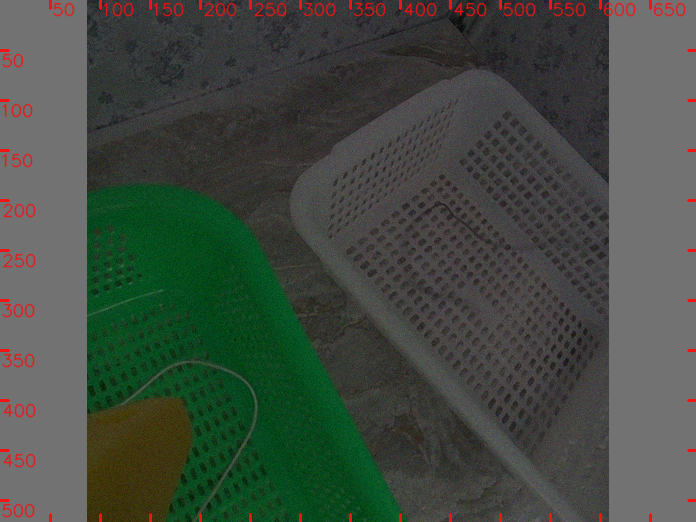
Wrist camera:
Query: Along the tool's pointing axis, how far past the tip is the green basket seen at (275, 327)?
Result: 14.6 centimetres
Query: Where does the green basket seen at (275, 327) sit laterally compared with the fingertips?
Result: left: 7.5 centimetres
